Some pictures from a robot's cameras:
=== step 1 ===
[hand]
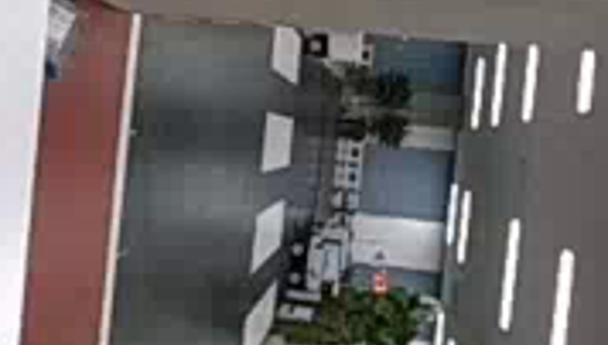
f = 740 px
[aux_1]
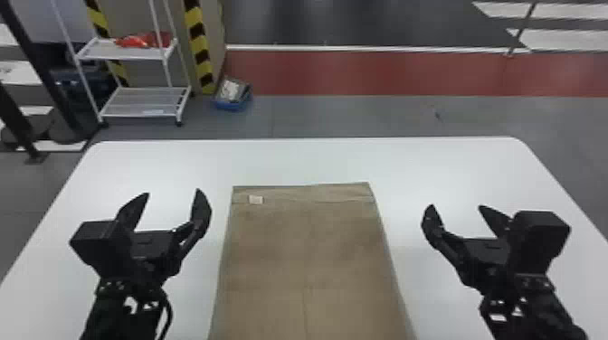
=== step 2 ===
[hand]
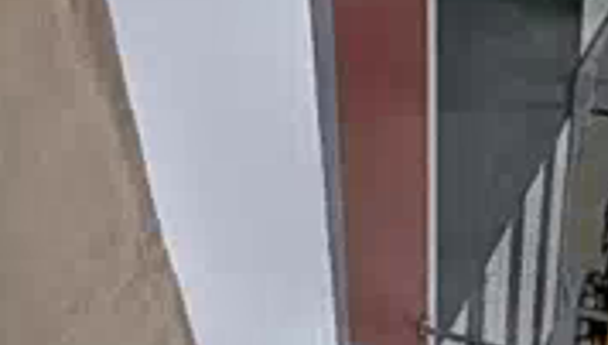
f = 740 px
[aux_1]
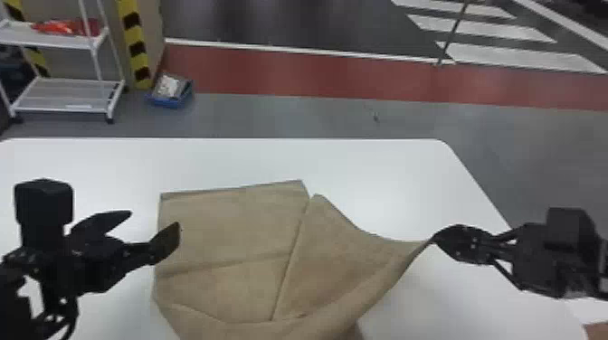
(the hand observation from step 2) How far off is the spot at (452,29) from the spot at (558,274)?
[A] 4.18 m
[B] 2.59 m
A
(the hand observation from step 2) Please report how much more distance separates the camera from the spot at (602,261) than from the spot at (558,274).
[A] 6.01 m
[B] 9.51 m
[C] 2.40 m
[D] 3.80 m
C
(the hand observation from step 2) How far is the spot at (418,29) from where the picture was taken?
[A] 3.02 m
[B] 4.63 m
A
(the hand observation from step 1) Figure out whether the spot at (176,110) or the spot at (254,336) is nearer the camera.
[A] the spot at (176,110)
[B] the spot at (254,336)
A
